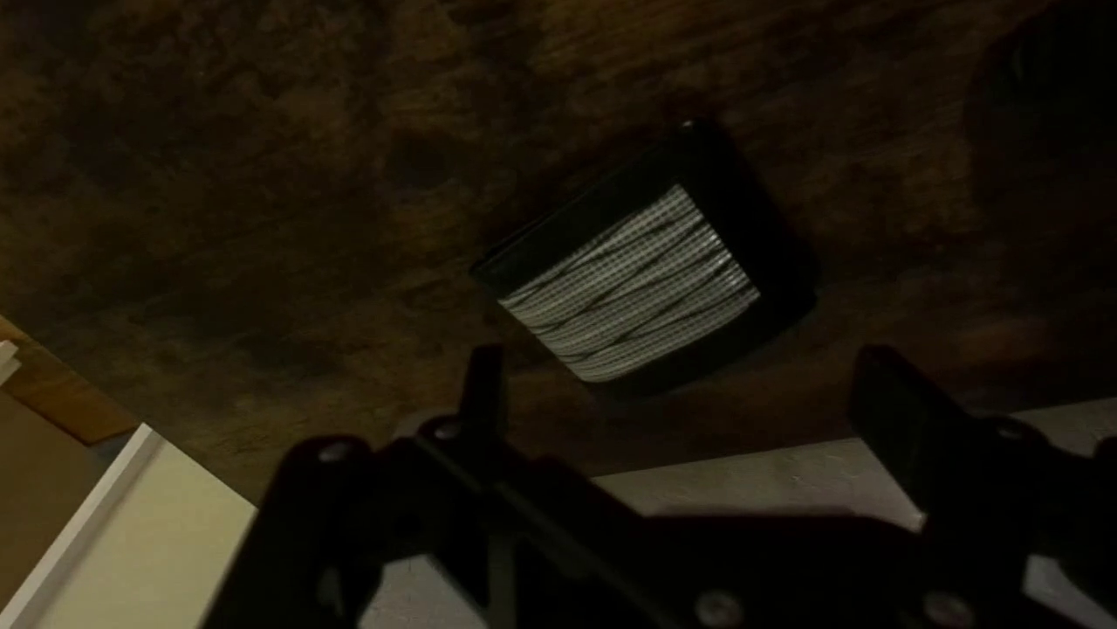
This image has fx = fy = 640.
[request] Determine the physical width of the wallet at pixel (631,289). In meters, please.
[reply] 0.109 m
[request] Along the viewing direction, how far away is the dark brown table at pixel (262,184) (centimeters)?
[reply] Roughly 27.2 cm from the viewpoint.
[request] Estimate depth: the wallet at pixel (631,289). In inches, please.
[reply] I'd estimate 9.8 in.
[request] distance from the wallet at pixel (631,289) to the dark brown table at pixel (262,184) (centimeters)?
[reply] Roughly 16.3 cm.
